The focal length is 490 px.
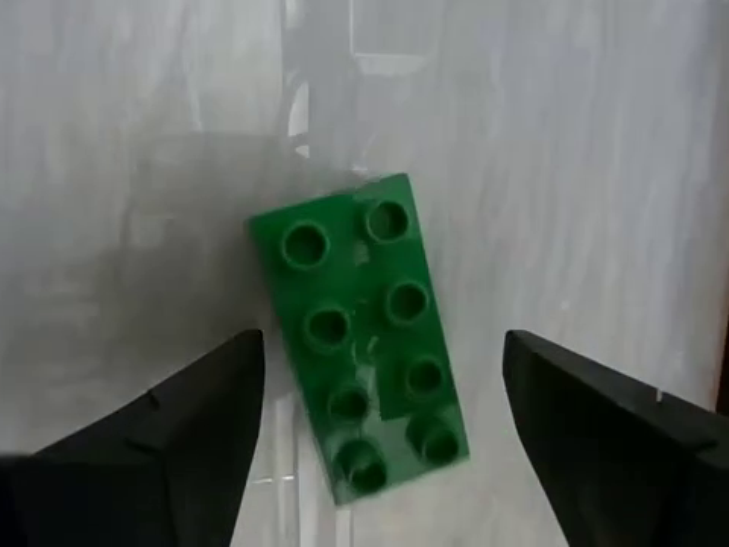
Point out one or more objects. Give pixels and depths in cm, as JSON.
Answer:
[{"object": "long green plastic studded brick", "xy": [362, 338], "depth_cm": 9.9}]

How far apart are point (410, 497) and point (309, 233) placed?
0.265 feet

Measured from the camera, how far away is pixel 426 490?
13.3cm

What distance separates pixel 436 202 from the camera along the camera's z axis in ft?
0.40

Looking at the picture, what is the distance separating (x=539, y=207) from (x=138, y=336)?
0.339 feet

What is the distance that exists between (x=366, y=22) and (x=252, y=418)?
0.09 m

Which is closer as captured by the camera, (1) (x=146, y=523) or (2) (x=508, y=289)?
(1) (x=146, y=523)

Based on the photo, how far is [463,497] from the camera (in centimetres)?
13.6

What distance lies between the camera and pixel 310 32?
0.11 meters

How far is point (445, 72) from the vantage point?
0.12 metres

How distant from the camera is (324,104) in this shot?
0.366 ft

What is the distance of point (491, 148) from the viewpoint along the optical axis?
0.409ft

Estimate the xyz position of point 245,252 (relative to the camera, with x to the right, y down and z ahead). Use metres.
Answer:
(-0.027, -0.005, 0.111)

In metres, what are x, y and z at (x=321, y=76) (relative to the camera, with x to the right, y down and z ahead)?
(-0.010, -0.044, 0.111)

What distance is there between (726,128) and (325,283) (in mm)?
126

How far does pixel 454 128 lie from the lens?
0.398 feet

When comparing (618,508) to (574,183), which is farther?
(574,183)

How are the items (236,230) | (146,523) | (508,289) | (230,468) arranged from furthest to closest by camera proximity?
1. (508,289)
2. (236,230)
3. (230,468)
4. (146,523)
